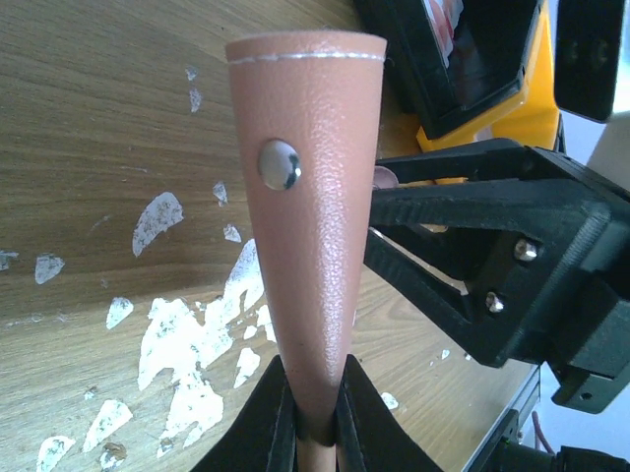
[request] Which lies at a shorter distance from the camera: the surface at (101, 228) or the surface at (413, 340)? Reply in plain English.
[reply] The closer one is the surface at (101, 228).
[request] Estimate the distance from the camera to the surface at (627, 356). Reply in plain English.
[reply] Depth: 114 mm.
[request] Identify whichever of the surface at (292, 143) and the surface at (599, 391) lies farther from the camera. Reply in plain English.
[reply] Probably the surface at (599, 391).
